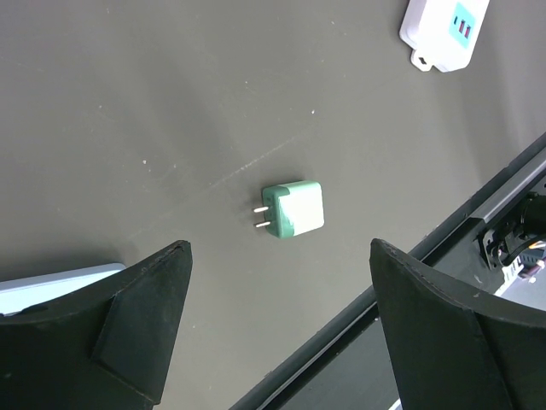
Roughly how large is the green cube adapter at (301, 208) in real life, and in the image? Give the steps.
Actual size ~ 4.9 cm
Opposite edges: (264, 212), (322, 206)
Apparent size = sqrt((322 - 264)**2 + (212 - 206)**2) = 58 px
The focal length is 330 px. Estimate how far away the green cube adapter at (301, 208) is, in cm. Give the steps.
Depth = focal length * actual size / apparent size = 330 * 4.9 / 58 = 27.9 cm
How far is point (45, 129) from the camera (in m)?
0.208
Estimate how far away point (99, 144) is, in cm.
22.3
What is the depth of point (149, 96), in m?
0.233
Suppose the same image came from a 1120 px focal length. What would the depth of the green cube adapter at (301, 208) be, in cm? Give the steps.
Depth = focal length * actual size / apparent size = 1120 * 4.9 / 58 = 94.6 cm
